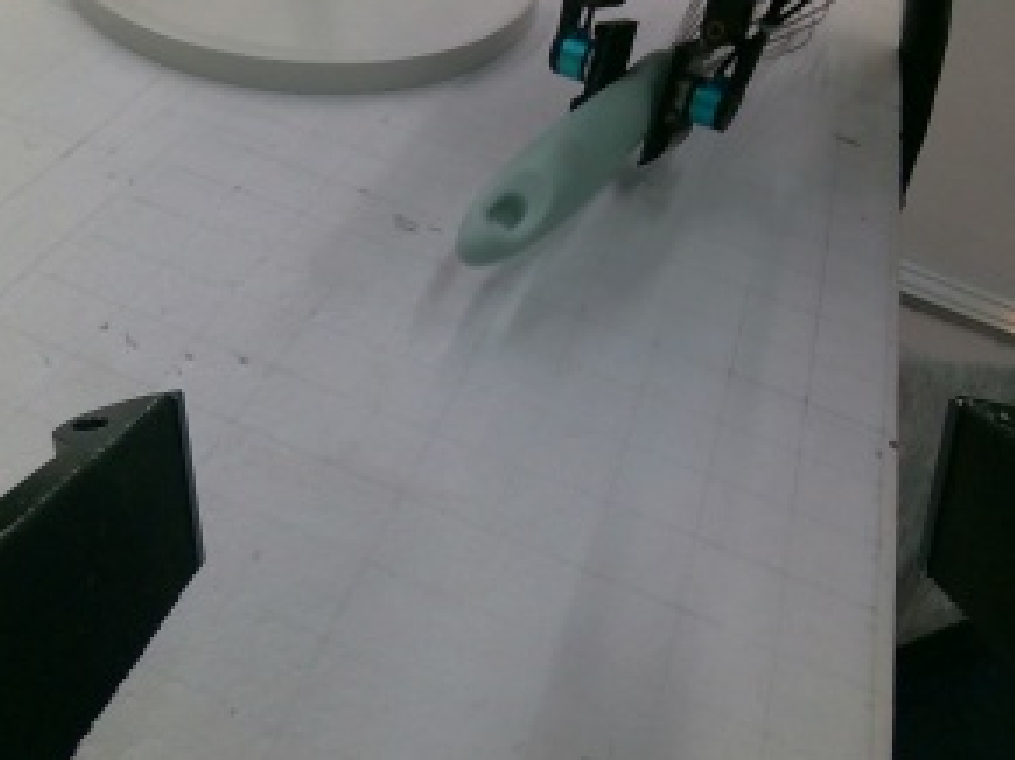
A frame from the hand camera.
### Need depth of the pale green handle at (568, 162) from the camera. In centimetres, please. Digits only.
23.7

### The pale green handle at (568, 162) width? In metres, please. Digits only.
0.024

